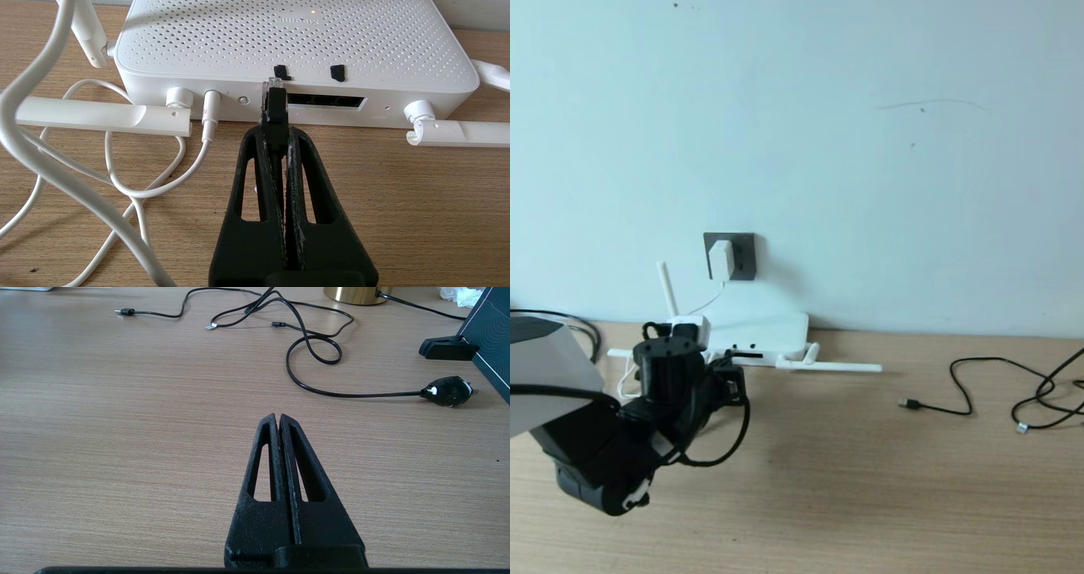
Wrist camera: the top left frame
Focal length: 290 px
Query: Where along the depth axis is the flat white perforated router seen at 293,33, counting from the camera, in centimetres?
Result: 16.6 centimetres
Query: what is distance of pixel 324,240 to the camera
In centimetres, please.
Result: 7.6 centimetres
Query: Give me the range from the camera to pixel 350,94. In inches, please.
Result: 6.1 inches
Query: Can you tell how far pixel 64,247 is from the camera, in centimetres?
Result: 12.7 centimetres
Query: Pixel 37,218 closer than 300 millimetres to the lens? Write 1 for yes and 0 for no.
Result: 1
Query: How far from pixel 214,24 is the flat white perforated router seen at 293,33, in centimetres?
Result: 4.6 centimetres
